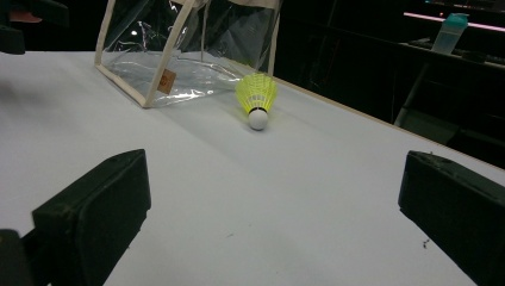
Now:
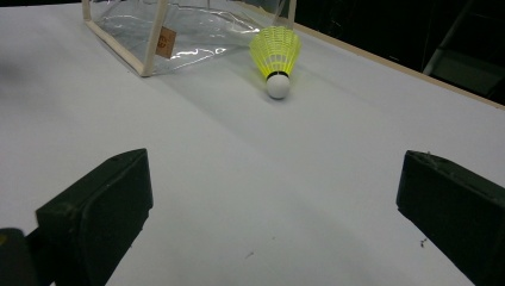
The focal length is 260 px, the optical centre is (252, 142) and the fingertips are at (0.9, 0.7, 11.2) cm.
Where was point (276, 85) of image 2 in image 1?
[256, 117]
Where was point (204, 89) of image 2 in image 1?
[195, 120]
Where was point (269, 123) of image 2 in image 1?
[250, 146]
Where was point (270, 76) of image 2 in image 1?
[252, 111]
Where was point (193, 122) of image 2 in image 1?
[186, 142]
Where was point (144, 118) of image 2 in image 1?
[144, 137]
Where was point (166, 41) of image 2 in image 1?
[167, 80]
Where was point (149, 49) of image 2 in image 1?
[152, 85]
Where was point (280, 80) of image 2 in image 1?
[260, 114]
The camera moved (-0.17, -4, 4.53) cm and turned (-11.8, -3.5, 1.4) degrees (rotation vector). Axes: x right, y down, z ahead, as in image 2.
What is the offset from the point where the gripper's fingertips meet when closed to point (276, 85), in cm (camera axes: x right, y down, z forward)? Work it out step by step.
Same point in image 1: (256, 117)
Lens distortion: small
Without the rotation = (256, 117) rotated by (11.8, 3.5, -1.4) degrees = (271, 61)
Shift in y = 61 - 85 = -24 px
Pixels from centre = 61 - 142 = -81 px
Depth = (focal length * move down - pixels from centre * move ahead) / shift = (260 * (-4) - (-81) * 4.53) / (-24) = (-1040 - (-366.93)) / (-24) = -673.07 / (-24) = 28.0 cm
Right of the camera = (x - centre x) * depth / focal length = (276 - 252) * 28.0 / 260 = 2.6 cm
Down from the camera = (y - centre y) * depth / focal length = (85 - 142) * 28.0 / 260 = -6.1 cm
Offset = (right, down, depth) - fingertips = (2.6, -6.1, 28.0) - (0.9, 0.7, 11.2) = (1.7, -6.8, 16.8) cm
If I closed now, would that point be between the fingertips? no
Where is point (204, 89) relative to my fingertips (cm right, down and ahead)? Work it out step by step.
Same point in image 1: (195, 120)
Lens distortion: small
Without the rotation = (195, 120) rotated by (11.8, 3.5, -1.4) degrees = (208, 66)
Shift in y = 66 - 89 = -23 px
Pixels from centre = 66 - 142 = -76 px
Depth = (focal length * move down - pixels from centre * move ahead) / shift = (260 * (-4) - (-76) * 4.53) / (-23) = (-1040 - (-344.28)) / (-23) = -695.72 / (-23) = 30.2 cm
Right of the camera = (x - centre x) * depth / focal length = (204 - 252) * 30.2 / 260 = -5.6 cm
Down from the camera = (y - centre y) * depth / focal length = (89 - 142) * 30.2 / 260 = -6.2 cm
Offset = (right, down, depth) - fingertips = (-5.6, -6.2, 30.2) - (0.9, 0.7, 11.2) = (-6.5, -6.9, 19.0) cm
If I closed now, would that point be between the fingertips? no
